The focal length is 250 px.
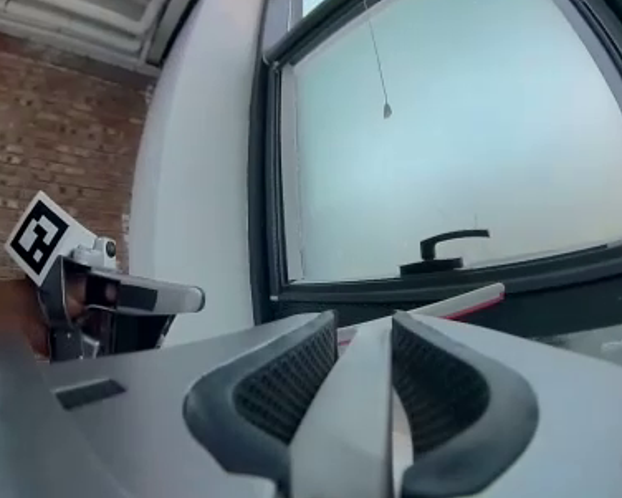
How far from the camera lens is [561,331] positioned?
241mm

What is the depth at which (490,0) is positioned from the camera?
0.270 meters

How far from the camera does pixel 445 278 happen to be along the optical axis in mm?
378

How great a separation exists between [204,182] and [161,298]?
503mm

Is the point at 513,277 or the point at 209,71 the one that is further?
the point at 209,71

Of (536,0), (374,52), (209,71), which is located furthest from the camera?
(209,71)

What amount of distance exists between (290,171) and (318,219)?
178 mm

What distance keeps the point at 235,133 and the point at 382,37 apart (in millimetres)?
518

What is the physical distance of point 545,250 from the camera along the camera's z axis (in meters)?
0.290

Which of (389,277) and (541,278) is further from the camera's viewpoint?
(389,277)

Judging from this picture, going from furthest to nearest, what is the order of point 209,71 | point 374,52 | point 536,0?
point 209,71
point 374,52
point 536,0

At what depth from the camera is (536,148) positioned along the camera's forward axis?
28.1 cm

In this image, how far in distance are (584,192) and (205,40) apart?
1.074 m

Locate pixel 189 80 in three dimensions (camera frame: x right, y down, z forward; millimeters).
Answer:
(-383, -466, 614)

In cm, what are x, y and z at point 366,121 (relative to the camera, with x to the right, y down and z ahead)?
(12.9, -31.0, 54.6)

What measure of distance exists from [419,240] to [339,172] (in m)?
0.278

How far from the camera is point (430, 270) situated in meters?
0.412

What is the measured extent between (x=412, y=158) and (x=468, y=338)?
18.42 inches

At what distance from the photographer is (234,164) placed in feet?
2.340

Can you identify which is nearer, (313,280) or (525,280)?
(525,280)

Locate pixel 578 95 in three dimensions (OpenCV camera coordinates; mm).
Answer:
(430, -231, 207)

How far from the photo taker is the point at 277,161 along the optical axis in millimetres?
709

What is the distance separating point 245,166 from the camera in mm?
739
